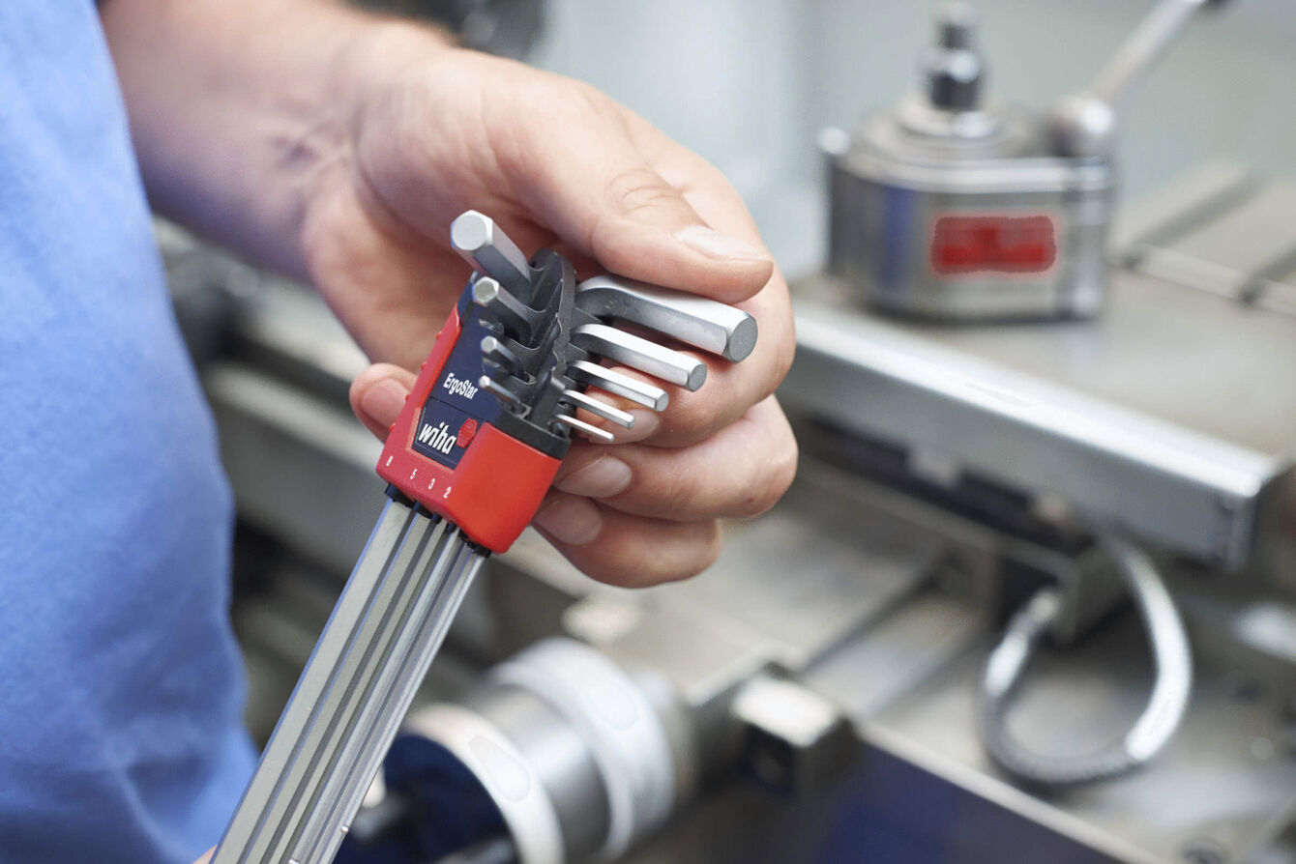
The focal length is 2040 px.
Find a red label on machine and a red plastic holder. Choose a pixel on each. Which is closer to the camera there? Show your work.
Red label on machine: pixel (994, 244), depth ≈ 72.4 cm
Red plastic holder: pixel (468, 445), depth ≈ 45.3 cm
Depths: 45.3 < 72.4
Answer: red plastic holder
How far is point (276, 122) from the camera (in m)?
0.58
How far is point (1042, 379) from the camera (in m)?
0.70
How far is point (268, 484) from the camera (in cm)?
98.8
